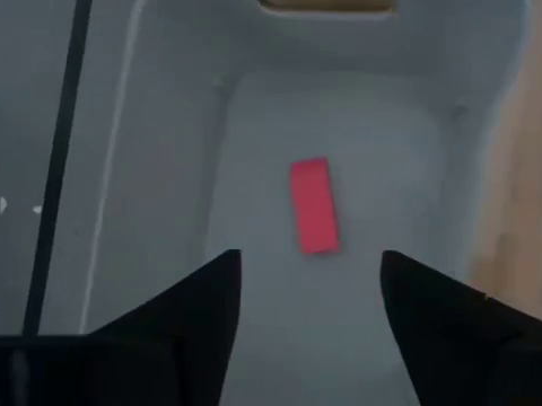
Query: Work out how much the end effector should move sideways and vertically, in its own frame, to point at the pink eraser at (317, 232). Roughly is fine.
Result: Right 1 cm and down 2 cm.
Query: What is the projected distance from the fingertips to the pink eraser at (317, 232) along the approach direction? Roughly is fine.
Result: Around 7 cm.
